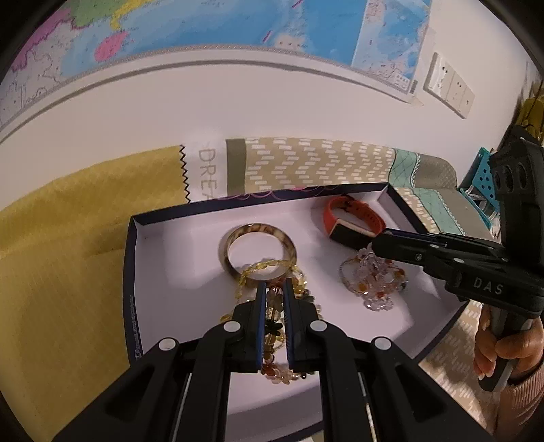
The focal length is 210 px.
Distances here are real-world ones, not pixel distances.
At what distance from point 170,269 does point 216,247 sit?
4.4 centimetres

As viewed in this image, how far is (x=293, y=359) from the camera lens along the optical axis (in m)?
0.066

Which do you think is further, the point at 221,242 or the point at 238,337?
the point at 221,242

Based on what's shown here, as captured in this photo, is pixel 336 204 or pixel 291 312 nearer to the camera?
pixel 291 312

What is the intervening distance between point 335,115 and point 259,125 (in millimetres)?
109

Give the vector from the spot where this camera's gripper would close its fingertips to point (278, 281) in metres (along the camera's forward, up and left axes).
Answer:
(0.021, 0.000, -0.005)

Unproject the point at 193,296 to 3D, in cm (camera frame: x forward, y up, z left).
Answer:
(14.5, -4.6, 6.0)

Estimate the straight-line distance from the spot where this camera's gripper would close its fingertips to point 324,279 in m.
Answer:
0.062

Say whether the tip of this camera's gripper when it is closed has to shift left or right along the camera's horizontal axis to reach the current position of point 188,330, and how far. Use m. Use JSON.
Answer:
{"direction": "left", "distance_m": 0.060}

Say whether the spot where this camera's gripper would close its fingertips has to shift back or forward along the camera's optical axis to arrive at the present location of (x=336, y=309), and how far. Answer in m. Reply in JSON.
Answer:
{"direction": "forward", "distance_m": 0.027}

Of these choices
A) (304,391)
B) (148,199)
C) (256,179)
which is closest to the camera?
(304,391)

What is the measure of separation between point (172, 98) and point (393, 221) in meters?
0.301

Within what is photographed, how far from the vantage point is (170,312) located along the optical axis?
134mm

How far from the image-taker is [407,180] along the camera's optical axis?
36.1cm

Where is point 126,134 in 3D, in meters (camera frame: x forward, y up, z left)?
(0.170, 0.111, 0.163)

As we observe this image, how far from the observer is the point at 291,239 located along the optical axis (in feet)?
0.630

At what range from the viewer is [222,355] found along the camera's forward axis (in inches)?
2.44

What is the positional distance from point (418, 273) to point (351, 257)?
94mm

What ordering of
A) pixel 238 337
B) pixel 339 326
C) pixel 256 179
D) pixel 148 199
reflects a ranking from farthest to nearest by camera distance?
1. pixel 256 179
2. pixel 148 199
3. pixel 339 326
4. pixel 238 337

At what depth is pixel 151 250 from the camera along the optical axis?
6.23 inches

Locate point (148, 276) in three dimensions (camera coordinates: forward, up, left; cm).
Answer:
(14.5, -3.4, 10.0)

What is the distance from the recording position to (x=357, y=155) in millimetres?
284

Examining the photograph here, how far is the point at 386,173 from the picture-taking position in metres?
0.331

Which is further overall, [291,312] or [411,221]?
[411,221]

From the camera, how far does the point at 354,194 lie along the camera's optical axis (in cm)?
23.3

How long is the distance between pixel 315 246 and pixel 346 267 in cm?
3.6

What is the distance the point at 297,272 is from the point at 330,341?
9.7 cm
